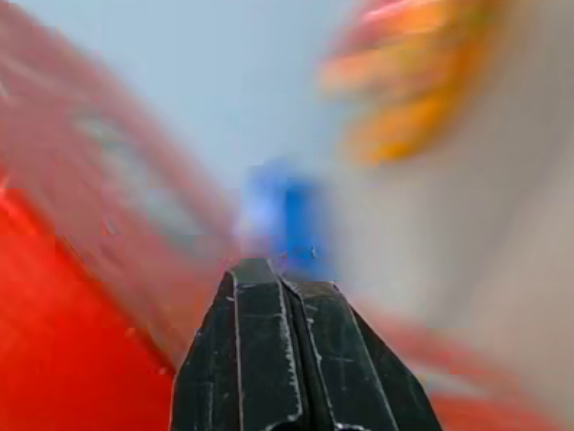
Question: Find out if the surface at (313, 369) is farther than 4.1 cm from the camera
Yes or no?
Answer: yes

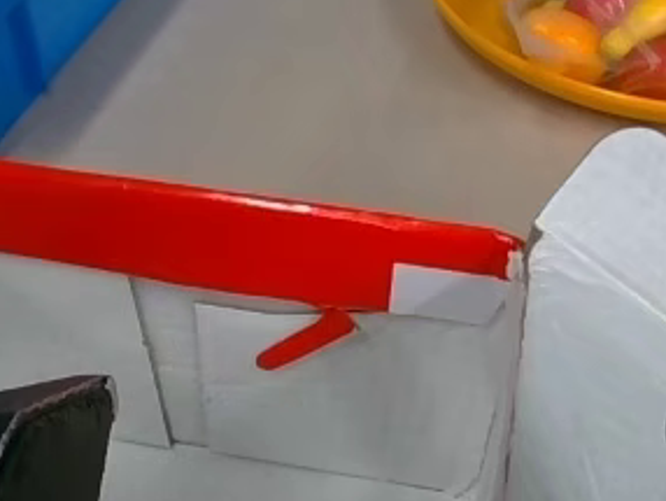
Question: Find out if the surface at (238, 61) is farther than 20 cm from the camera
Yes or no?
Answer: yes

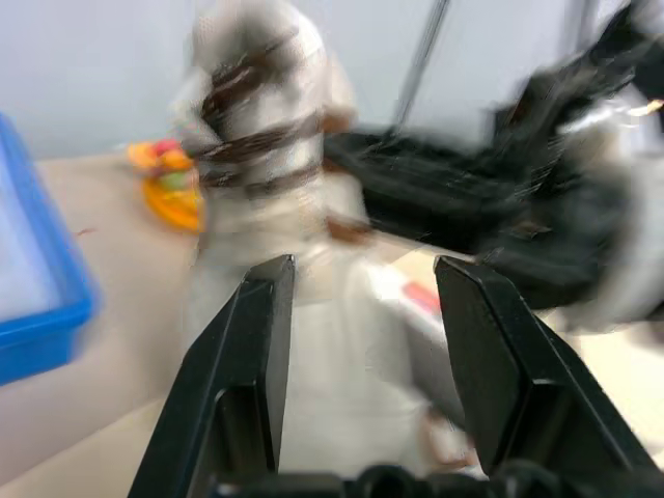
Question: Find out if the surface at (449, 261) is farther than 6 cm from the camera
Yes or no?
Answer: yes

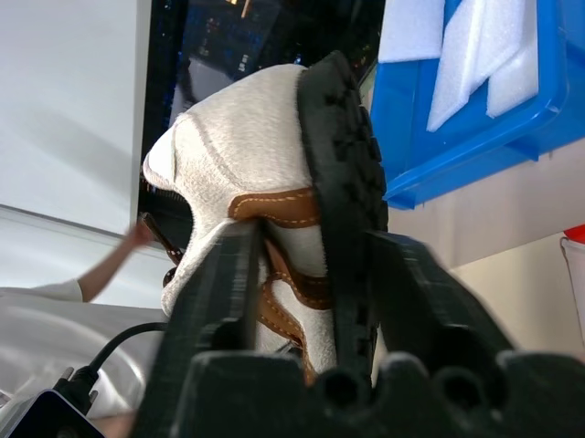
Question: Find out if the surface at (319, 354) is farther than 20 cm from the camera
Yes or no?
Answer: no

